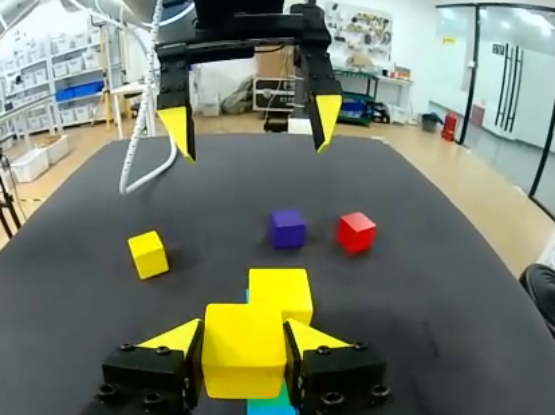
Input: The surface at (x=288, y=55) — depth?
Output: approx. 334.2 centimetres
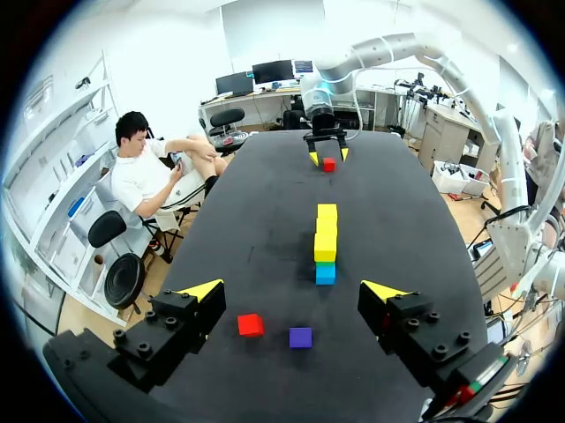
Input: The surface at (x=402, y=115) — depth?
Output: approx. 204.6 centimetres
